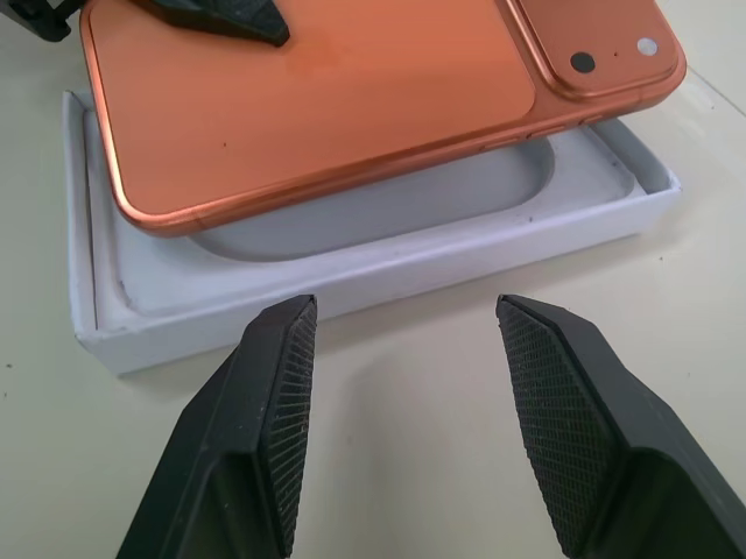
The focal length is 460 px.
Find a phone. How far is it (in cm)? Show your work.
Location: (224, 128)
Edge pixels: (98, 118), (606, 118)
Size in pixels = 606 - 98 = 508 px
Real size ~ 14.6 cm
Distance from the camera = focal length * real size / size in pixels = 460 * 14.6 / 508 = 13.2 cm
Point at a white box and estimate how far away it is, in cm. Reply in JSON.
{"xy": [154, 302], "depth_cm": 13.1}
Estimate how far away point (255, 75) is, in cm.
12.7
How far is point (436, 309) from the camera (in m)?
0.139
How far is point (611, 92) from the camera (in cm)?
13.5
